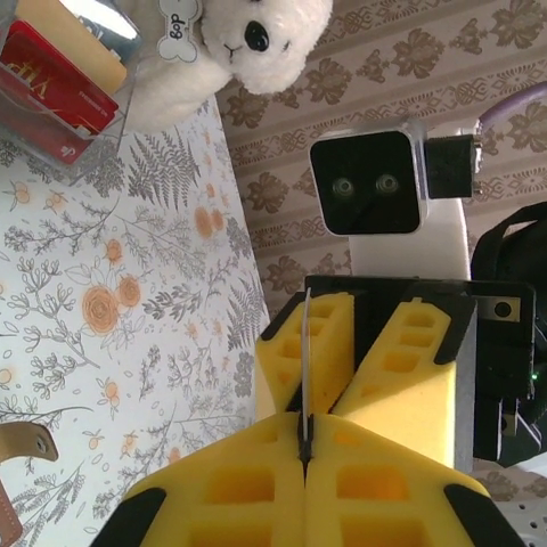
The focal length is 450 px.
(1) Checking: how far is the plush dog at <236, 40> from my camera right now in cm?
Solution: 35.0
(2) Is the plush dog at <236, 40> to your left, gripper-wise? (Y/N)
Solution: Y
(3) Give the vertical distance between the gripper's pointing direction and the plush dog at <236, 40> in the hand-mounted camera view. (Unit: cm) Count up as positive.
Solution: 8.6
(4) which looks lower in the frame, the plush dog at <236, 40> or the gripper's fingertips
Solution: the gripper's fingertips
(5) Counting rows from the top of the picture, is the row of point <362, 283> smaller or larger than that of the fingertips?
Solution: smaller
